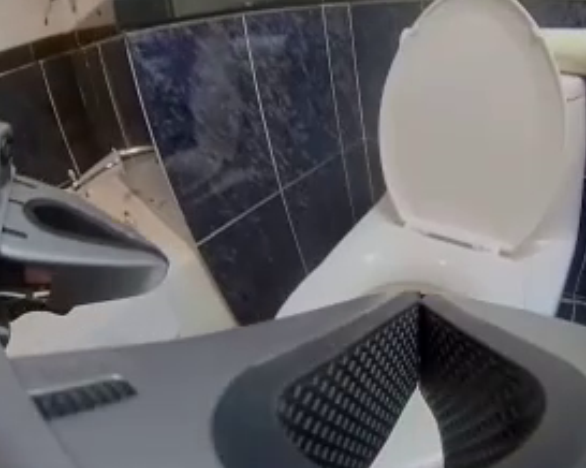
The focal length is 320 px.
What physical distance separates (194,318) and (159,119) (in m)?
0.45

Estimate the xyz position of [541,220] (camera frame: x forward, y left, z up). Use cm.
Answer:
(42.0, -38.5, 0.0)

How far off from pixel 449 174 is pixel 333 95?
1.429 ft

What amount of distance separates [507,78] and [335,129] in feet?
1.77

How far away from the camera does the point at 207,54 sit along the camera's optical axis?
57.2cm

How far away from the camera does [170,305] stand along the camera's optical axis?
0.76 metres

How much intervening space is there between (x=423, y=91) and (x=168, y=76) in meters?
0.46

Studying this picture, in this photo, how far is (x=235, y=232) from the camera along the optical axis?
2.539ft

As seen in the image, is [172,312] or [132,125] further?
[172,312]

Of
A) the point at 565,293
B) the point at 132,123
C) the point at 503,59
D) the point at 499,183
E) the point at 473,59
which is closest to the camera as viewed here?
the point at 503,59

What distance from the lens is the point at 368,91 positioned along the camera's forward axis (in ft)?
2.79

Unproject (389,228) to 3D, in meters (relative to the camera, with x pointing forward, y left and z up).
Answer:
(0.625, -0.184, 0.006)

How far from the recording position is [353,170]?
98.4 cm

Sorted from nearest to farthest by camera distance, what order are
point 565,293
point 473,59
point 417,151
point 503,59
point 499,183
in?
point 503,59 < point 473,59 < point 499,183 < point 417,151 < point 565,293

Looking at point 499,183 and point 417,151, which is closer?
point 499,183

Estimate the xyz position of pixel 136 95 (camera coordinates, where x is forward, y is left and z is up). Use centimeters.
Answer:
(54.0, 28.0, 21.4)

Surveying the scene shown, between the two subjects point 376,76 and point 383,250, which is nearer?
point 383,250

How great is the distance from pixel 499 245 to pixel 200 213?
0.57 metres

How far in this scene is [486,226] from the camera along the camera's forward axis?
1.649 ft

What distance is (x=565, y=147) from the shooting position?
348mm

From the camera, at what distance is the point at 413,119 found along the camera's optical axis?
535 mm

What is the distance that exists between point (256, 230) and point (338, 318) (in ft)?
2.36

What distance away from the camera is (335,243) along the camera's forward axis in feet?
3.40
